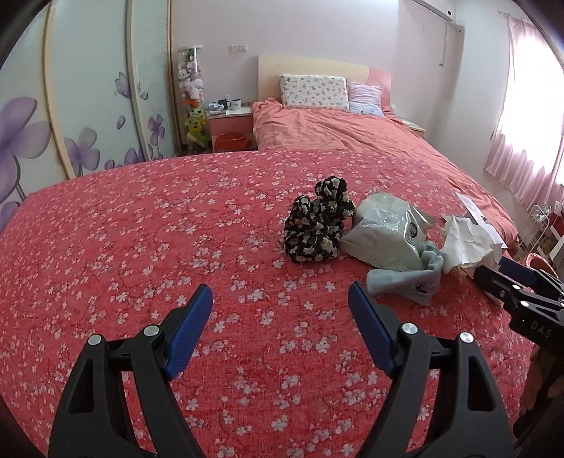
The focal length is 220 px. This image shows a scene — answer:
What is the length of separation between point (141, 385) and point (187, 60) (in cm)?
224.9

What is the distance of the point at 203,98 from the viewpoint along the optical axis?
5.750 feet

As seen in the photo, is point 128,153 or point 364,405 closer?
point 364,405

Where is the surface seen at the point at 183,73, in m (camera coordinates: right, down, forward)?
(-0.895, -1.430, 1.454)

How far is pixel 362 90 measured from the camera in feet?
5.932

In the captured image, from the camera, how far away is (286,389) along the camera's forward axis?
0.120 meters

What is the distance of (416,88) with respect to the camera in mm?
1928

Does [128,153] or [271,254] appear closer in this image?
[271,254]

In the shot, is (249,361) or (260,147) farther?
(260,147)

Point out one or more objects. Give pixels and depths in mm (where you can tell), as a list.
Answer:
- red flowered bedspread (141, 247): 205 mm
- flowered wardrobe (88, 106)
- pouch (384, 229): 191 mm
- sock (416, 278): 148 mm

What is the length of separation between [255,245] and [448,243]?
0.198 metres

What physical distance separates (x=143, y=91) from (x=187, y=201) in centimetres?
156.8

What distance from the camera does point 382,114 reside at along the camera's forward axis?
185.3cm

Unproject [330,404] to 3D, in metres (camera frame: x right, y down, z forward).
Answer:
(0.034, 0.120, 0.110)

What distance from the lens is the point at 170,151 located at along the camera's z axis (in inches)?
71.59

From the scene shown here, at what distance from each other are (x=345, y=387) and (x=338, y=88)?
88.69 inches

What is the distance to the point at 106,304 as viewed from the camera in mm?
149

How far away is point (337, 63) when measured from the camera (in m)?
1.686
